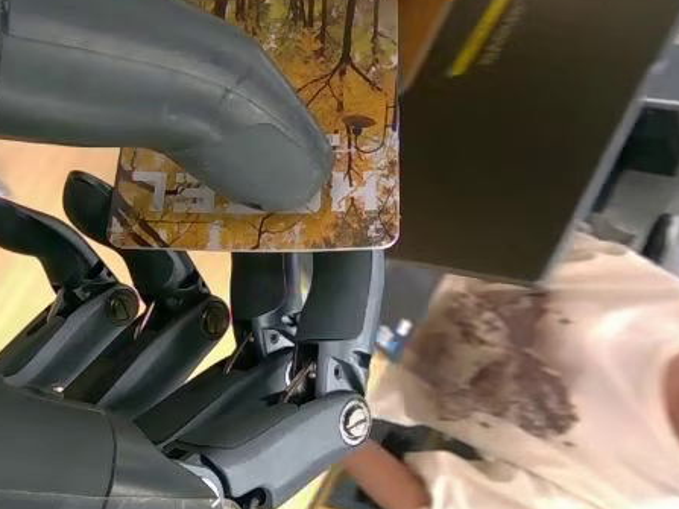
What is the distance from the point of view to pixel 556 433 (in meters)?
0.910

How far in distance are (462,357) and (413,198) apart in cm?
68.2

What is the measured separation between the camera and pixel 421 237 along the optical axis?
0.384 m

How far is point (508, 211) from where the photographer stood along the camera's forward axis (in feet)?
1.157

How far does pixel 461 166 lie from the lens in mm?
398

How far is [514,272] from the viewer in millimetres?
326

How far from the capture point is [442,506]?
92.8cm

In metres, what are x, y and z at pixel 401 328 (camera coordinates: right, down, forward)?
(0.069, 0.083, 0.728)

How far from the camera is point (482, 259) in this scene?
0.344m

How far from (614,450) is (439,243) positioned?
0.657m

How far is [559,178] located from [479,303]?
2.393 feet

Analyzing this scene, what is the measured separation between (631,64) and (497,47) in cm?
10.8

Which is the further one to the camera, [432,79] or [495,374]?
[495,374]

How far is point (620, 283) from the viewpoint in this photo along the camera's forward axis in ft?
3.090

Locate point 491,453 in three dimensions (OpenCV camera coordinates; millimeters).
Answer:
(225, 296, 968)

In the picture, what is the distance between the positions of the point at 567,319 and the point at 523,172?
0.625 metres

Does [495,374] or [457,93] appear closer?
[457,93]

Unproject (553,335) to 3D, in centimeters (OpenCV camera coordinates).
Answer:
(30.2, 11.5, 93.2)

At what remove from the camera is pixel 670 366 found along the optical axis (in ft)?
2.882

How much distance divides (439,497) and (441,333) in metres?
0.269
